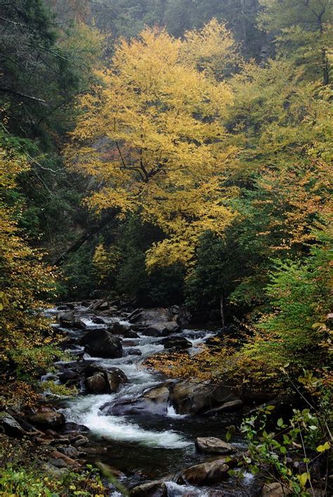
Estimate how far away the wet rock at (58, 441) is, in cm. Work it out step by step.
Endpoints: (50, 443), (69, 441)
Physical size ≈ 36.3 cm
Apparent size = √((69 - 50)² + (443 - 441)²) = 19 px
Focal length ≈ 370 px
Distance = focal length × physical size / apparent size = 370 × 36.3 / 19 = 706.9 cm
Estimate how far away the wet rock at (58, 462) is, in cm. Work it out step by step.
Endpoints: (48, 462), (66, 464)
Physical size ≈ 28.0 cm
Apparent size = √((66 - 48)² + (464 - 462)²) = 18 px
Distance = focal length × physical size / apparent size = 370 × 28.0 / 18 = 575.6 cm
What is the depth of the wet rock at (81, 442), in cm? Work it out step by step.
Endpoints: (73, 444), (88, 439)
Physical size ≈ 28.8 cm
Apparent size = √((88 - 73)² + (444 - 439)²) = 16 px
Distance = focal length × physical size / apparent size = 370 × 28.8 / 16 = 666.0 cm
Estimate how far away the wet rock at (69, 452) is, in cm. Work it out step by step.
Endpoints: (57, 446), (78, 456)
Physical size ≈ 39.1 cm
Apparent size = √((78 - 57)² + (456 - 446)²) = 23 px
Distance = focal length × physical size / apparent size = 370 × 39.1 / 23 = 629.0 cm
